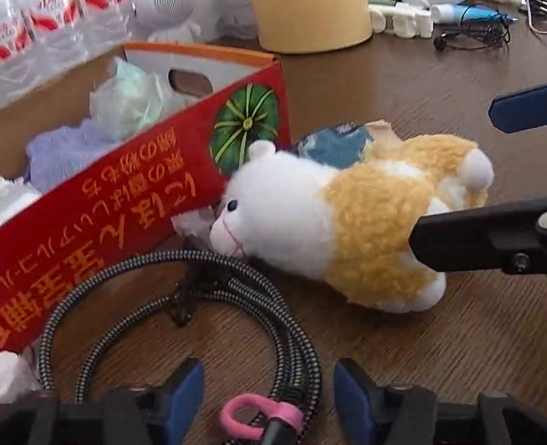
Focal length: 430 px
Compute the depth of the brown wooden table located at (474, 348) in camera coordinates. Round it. Somewhere near 6 inches.
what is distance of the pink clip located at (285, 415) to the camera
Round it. Its depth is about 5 inches.
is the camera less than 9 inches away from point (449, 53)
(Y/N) N
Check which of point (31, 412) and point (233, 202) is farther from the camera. Probably point (233, 202).
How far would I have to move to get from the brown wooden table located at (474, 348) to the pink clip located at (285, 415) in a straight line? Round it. Roughly 4 inches in a straight line.
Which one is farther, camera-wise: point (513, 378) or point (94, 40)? It's point (94, 40).
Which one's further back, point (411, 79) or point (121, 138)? point (411, 79)
